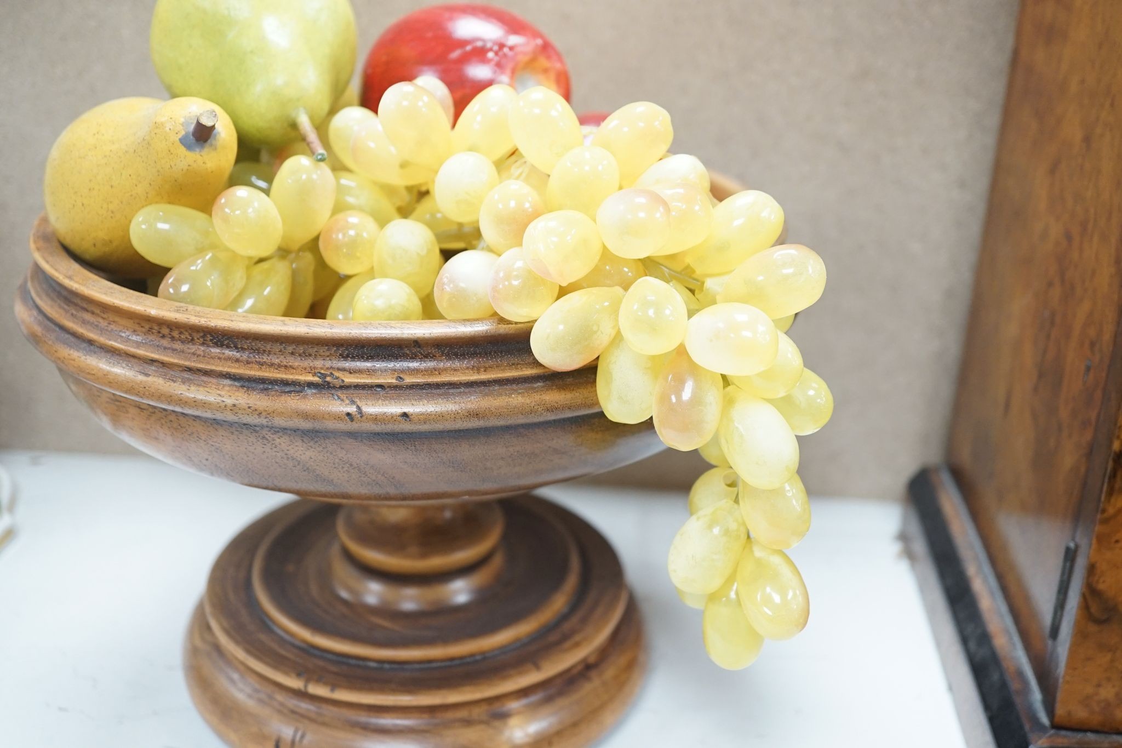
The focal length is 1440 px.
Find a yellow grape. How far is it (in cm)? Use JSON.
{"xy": [778, 280], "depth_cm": 40.8}
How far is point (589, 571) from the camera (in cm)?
54.9
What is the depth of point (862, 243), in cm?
62.7
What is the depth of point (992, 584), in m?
0.545
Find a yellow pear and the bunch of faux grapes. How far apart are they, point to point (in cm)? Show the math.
Yellow pear: at (132, 173), depth: about 46.5 cm
Bunch of faux grapes: at (565, 275), depth: about 40.6 cm
Gap in the image plane: about 14.4 cm
Depth gap = 46.5 - 40.6 = 5.9 cm
Total distance = sqrt(gap in the image plane^2 + depth gap^2) = sqrt(14.4^2 + 5.9^2) = 15.6 cm
